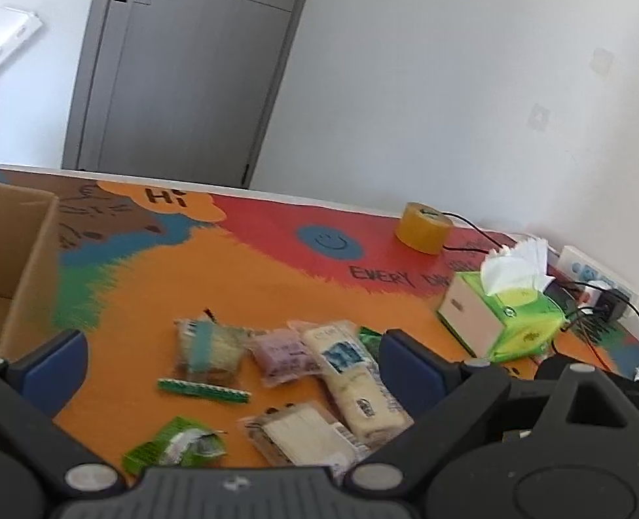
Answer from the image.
The camera sees the surface at (319, 486) at a depth of 61 mm.
The camera sees the surface at (193, 173) at a depth of 2098 mm.
The camera sees the surface at (580, 74) at a depth of 865 mm.
The camera sees the surface at (344, 261) at a depth of 596 mm.
The camera sees the surface at (374, 376) at a depth of 359 mm.
The camera sees the surface at (152, 173) at a depth of 2003 mm.
The estimated depth of the surface at (500, 209) from the camera is 1062 mm.
